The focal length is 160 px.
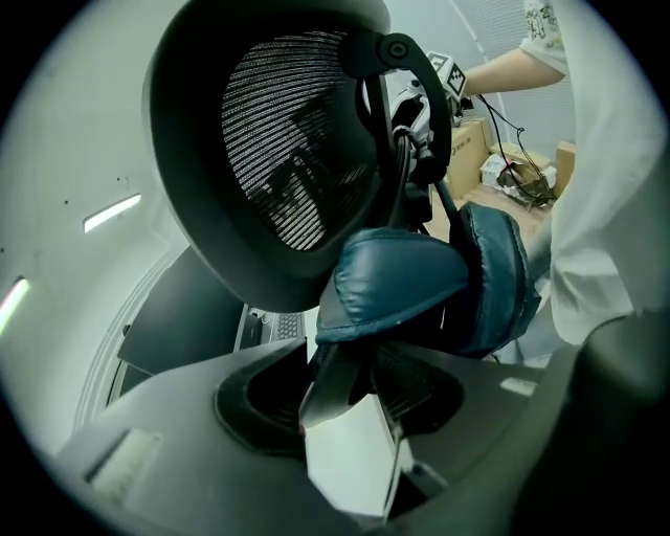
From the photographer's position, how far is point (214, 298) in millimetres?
450

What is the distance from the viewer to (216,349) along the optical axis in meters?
0.36

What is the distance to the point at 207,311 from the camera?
40.7cm

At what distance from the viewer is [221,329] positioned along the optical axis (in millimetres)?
408

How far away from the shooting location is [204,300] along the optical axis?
419mm

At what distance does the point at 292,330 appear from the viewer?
45.7 centimetres

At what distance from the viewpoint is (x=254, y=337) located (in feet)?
1.76
